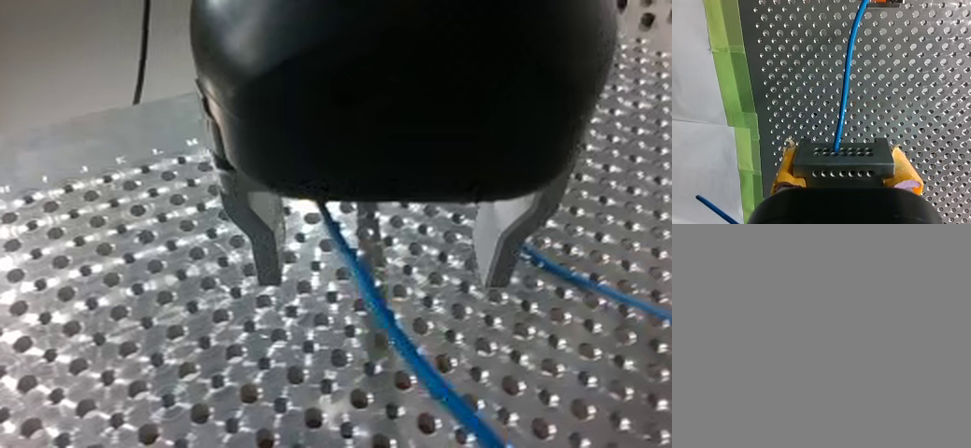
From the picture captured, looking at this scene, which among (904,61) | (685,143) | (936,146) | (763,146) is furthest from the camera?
(685,143)

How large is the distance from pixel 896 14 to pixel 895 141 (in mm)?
181

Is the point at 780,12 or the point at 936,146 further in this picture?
the point at 936,146

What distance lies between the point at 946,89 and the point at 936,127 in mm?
58

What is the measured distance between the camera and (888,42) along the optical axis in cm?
37.0

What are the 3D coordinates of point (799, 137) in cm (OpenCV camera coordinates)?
(-3.5, 4.1, 44.8)

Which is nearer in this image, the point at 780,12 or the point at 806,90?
the point at 780,12

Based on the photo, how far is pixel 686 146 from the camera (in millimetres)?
505

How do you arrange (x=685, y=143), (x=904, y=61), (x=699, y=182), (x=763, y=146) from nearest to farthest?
(x=904, y=61)
(x=763, y=146)
(x=685, y=143)
(x=699, y=182)

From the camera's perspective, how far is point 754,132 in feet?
1.511

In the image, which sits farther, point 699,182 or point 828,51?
point 699,182

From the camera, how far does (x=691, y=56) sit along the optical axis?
43.3 cm

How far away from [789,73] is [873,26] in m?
0.134

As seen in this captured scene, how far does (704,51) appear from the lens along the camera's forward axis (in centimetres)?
42.6

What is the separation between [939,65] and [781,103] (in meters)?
0.232

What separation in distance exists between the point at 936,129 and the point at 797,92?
21.2 centimetres

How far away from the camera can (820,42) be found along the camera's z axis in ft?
1.272

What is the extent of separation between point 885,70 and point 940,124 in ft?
0.371

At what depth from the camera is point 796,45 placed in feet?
1.298

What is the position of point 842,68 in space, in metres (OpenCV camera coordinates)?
(0.030, -0.061, 0.395)

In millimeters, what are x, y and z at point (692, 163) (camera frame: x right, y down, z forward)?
(-231, 91, 518)

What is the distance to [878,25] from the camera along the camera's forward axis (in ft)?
1.199

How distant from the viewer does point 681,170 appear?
1.744 feet
